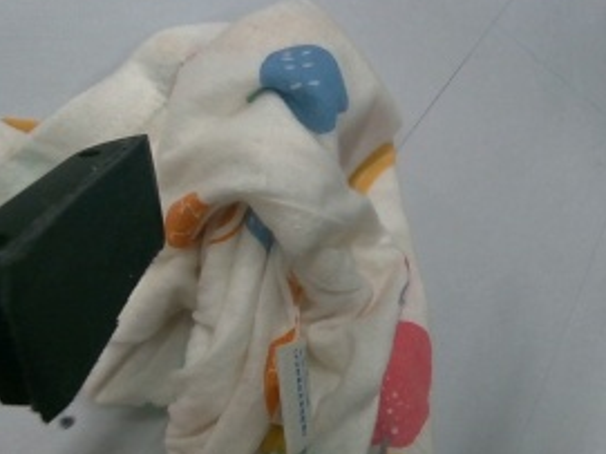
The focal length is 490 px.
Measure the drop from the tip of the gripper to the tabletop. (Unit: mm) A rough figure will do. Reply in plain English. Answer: The drop is 65 millimeters.
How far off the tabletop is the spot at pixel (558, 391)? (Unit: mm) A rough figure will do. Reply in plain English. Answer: It's 0 millimeters up.
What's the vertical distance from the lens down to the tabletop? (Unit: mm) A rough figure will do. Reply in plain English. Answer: It's 156 millimeters up.
